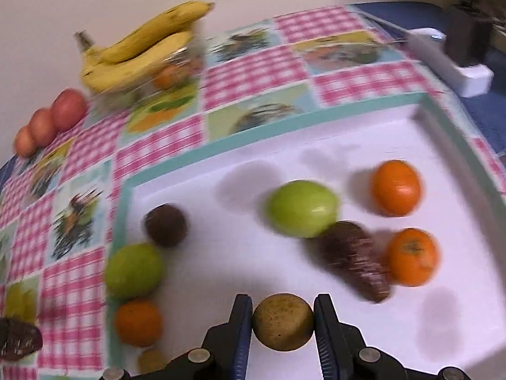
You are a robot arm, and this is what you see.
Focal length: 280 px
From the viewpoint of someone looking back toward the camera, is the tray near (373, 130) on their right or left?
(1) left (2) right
1

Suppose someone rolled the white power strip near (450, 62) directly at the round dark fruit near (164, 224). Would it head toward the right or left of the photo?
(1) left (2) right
1

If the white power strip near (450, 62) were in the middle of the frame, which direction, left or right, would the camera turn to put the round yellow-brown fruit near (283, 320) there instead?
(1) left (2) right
1

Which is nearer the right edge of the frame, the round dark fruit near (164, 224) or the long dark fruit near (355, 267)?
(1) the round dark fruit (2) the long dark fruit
2

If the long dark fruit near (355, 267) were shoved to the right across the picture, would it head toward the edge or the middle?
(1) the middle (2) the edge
2

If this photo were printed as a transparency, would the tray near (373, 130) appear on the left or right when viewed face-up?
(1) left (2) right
2

